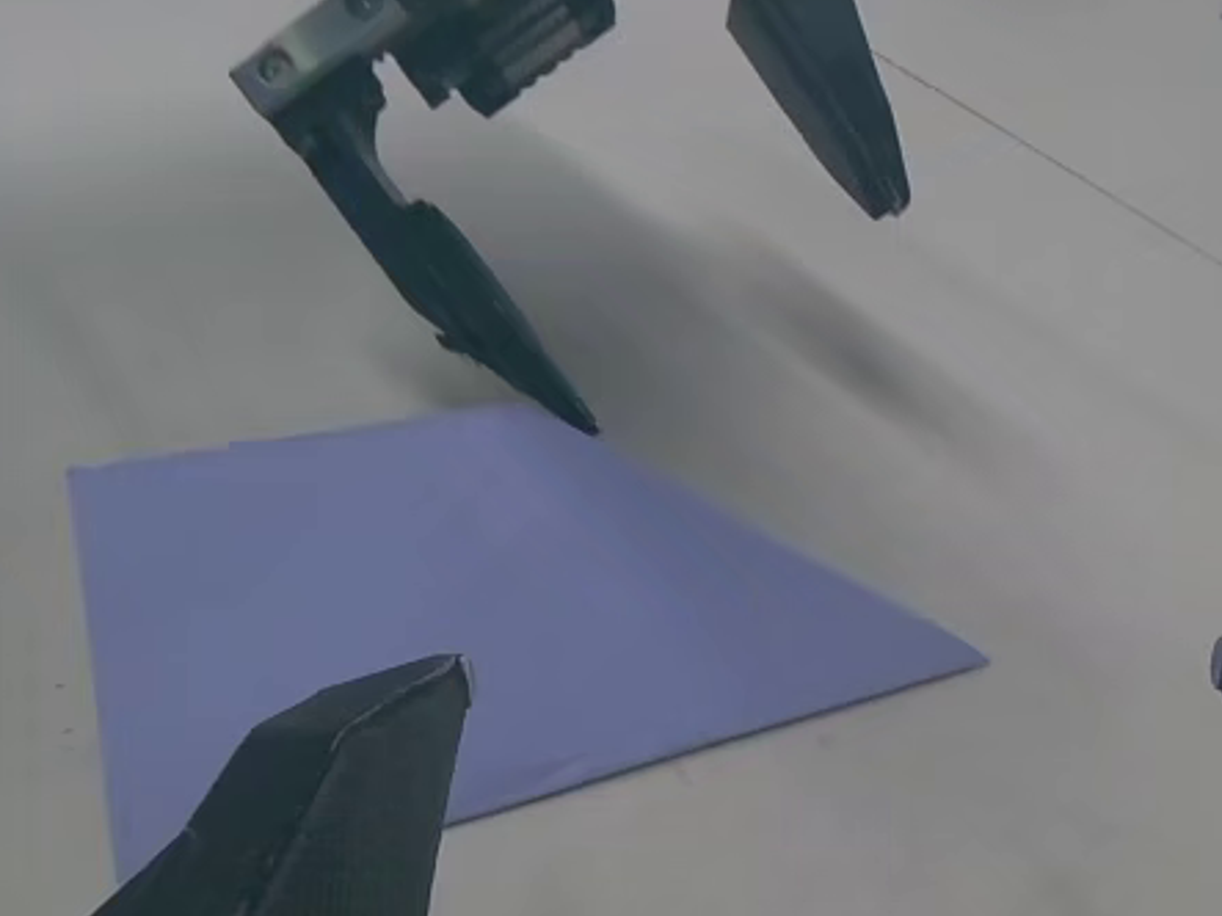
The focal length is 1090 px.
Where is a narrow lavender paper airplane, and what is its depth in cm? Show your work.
Pixel: (633, 627)
Edge pixels: (96, 674), (800, 556)
Apparent size = √((800 − 96)² + (674 − 556)²) = 714 px
Real size ≈ 12.3 cm
Distance from the camera = focal length × real size / apparent size = 1090 × 12.3 / 714 = 18.8 cm
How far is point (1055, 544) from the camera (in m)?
0.210
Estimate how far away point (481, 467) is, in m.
0.214
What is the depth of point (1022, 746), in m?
0.178
